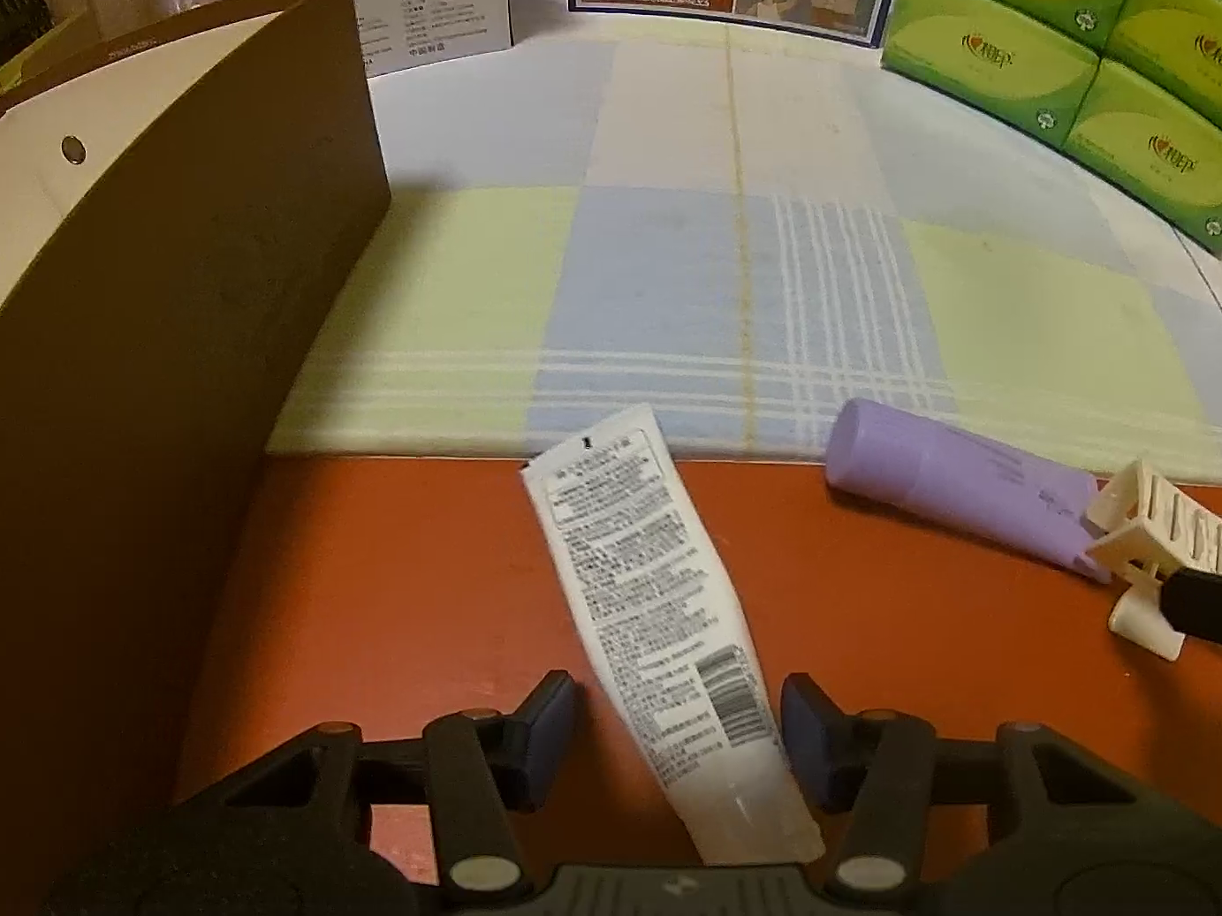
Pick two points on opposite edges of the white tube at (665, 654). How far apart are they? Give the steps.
Actual span ≈ 4.0 cm
Endpoints: (597, 681), (747, 624)
Span in pixels = √((747 − 597)² + (681 − 624)²) = 160 px
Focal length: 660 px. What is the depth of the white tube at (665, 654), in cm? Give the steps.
Depth = focal length × actual span ÷ span in pixels = 660 × 4.0 ÷ 160 = 16.5 cm
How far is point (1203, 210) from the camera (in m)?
0.286
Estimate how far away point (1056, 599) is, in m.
0.193
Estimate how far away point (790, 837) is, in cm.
14.6
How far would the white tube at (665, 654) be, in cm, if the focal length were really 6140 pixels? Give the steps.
Depth = focal length × actual span ÷ span in pixels = 6140 × 4.0 ÷ 160 = 153.5 cm
